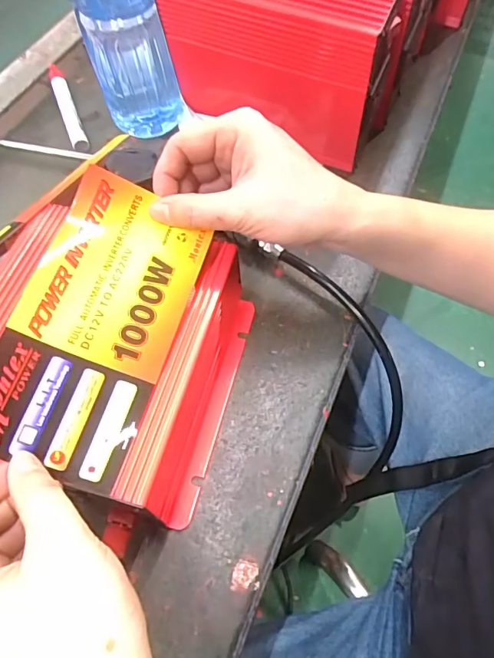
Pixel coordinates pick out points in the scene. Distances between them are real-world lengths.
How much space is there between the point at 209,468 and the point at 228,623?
0.279 ft

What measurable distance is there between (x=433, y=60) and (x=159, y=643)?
1.908ft

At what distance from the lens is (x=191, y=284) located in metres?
0.279

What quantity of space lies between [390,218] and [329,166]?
16.9cm

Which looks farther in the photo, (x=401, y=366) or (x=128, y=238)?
(x=401, y=366)

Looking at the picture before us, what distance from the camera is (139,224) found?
277 mm

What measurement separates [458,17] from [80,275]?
0.530m

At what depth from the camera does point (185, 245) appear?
0.923 feet

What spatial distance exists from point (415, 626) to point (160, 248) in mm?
302

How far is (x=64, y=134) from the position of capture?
0.436 meters

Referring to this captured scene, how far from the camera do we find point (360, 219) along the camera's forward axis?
10.83 inches

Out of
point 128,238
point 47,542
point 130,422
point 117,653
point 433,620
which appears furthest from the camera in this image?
point 433,620

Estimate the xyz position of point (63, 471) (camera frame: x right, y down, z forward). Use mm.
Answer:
(-90, 69, 231)

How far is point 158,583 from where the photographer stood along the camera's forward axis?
0.268 meters

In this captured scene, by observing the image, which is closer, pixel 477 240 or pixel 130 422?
pixel 130 422

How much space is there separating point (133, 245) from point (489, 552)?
25.9 centimetres

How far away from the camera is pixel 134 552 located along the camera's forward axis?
28.0 cm

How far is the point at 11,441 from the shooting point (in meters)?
0.223

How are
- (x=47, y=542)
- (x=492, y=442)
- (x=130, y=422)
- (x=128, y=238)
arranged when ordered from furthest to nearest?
(x=492, y=442) → (x=128, y=238) → (x=130, y=422) → (x=47, y=542)

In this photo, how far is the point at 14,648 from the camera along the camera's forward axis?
0.161 m

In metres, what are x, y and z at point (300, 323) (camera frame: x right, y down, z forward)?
(0.040, -0.004, 0.354)

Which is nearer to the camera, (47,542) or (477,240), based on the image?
(47,542)

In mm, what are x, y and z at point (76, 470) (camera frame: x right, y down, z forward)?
(-84, 69, 232)
